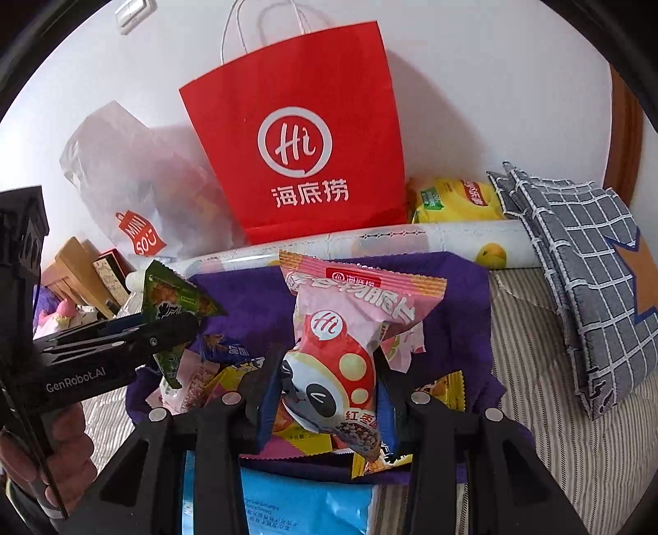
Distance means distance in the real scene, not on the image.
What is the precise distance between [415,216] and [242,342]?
0.25 metres

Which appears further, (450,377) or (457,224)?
(457,224)

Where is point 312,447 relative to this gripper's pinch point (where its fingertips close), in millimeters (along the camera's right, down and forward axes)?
(-10, 76, 21)

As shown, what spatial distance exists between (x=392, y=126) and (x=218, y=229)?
0.916 ft

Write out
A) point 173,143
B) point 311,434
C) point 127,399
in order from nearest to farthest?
point 311,434, point 127,399, point 173,143

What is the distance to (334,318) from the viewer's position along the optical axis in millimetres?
91

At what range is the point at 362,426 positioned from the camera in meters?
0.09

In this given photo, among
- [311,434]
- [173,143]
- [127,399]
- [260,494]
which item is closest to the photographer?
[260,494]

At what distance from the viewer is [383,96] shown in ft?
0.59

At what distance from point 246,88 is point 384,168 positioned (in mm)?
172

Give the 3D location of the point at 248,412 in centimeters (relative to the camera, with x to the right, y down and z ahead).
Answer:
(-2.5, 4.1, 7.2)

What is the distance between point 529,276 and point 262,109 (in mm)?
356

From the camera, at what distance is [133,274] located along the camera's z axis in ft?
1.22

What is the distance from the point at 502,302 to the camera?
22.3 cm

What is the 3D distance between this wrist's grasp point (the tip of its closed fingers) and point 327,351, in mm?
44

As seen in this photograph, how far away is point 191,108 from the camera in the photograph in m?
0.21

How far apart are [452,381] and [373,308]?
85 millimetres

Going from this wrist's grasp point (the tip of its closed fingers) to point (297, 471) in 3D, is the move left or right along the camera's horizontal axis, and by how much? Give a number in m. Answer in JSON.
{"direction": "left", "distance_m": 0.019}

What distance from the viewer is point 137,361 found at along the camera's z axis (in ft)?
0.33

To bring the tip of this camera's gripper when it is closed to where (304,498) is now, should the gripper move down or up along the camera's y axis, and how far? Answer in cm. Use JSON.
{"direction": "down", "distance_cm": 8.1}

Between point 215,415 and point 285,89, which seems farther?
point 285,89

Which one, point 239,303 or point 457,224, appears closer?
point 457,224

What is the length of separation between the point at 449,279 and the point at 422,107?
24.3 centimetres

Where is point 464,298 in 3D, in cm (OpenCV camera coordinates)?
(12.8, 1.1, 20.6)

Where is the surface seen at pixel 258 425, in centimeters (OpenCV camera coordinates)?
(-2.1, 4.3, 6.8)

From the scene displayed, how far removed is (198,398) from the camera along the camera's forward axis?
0.19m

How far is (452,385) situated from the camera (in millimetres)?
129
